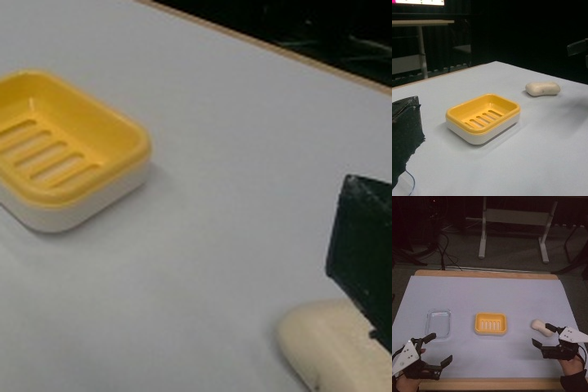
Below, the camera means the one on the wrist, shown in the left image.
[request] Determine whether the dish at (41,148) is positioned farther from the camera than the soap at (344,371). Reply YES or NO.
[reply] YES
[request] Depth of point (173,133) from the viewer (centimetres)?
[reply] Looks like 36.1 centimetres.
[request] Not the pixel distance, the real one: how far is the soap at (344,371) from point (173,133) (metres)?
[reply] They're about 0.212 metres apart.
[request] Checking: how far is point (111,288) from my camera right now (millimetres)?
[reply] Estimated at 244 millimetres.
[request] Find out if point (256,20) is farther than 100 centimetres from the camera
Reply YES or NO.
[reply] YES
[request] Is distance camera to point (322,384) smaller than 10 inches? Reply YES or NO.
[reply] YES
